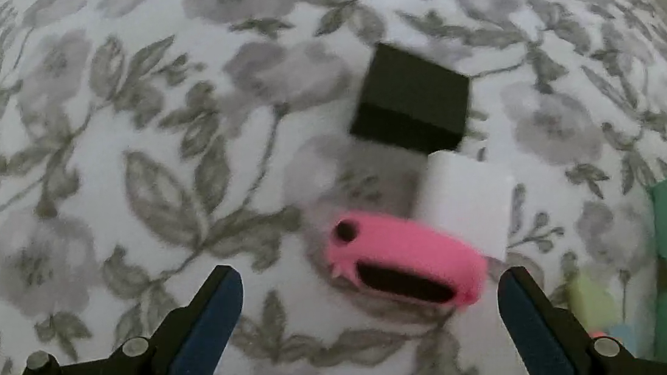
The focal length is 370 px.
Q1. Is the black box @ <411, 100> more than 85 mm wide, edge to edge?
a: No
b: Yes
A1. a: No

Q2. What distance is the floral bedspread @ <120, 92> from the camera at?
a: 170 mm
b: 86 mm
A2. a: 170 mm

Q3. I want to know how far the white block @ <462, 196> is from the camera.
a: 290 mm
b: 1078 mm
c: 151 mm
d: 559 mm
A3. c: 151 mm

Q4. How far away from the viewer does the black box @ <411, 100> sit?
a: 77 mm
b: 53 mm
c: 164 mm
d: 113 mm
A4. c: 164 mm

